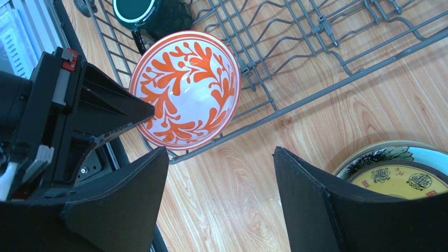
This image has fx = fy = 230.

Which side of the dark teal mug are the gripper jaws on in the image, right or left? right
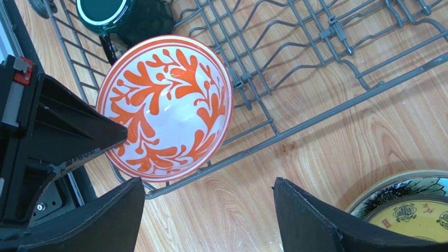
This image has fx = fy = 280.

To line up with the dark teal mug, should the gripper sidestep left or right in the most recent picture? left
